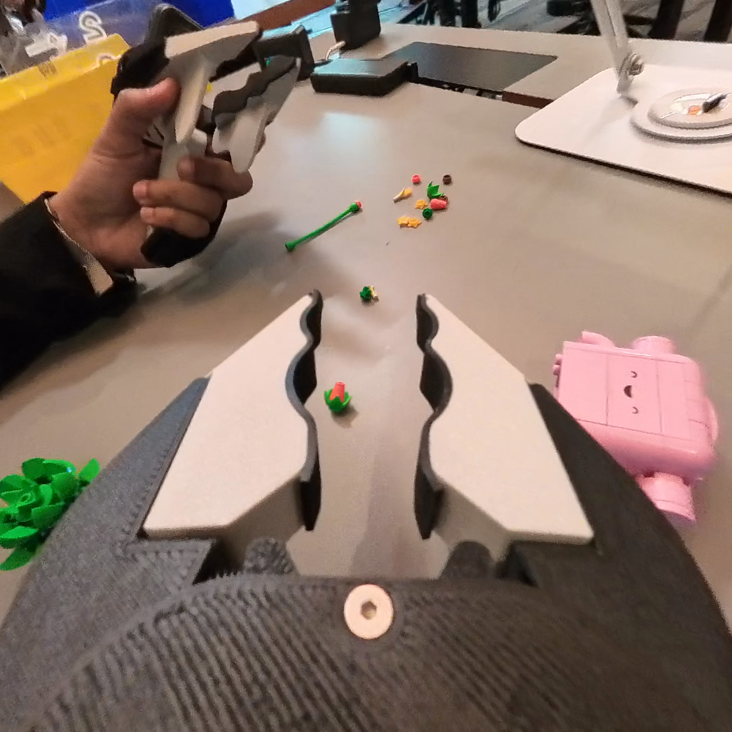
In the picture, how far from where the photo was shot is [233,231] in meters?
0.35

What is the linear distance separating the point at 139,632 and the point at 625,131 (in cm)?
40.2

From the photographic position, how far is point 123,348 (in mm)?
286

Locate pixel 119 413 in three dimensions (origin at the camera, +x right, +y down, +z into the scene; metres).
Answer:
(-0.148, 0.027, 0.248)

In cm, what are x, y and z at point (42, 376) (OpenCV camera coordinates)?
(-22.7, 0.5, 28.8)

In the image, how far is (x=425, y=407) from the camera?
0.20 meters

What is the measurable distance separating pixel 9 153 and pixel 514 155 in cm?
54.0

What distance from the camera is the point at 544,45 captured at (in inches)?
17.69

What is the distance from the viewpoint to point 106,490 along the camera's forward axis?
71 mm

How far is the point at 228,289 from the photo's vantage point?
0.30 m

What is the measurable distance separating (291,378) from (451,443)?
3.9 centimetres

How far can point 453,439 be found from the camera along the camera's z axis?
79 millimetres

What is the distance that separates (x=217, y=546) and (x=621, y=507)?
0.07 m

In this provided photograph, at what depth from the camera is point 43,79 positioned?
0.43 metres

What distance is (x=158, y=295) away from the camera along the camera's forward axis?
1.039ft

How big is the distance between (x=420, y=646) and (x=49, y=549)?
5.5 cm

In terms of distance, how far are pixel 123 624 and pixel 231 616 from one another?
1.5 centimetres

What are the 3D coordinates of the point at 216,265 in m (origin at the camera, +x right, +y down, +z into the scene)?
(-0.121, -0.083, 0.323)
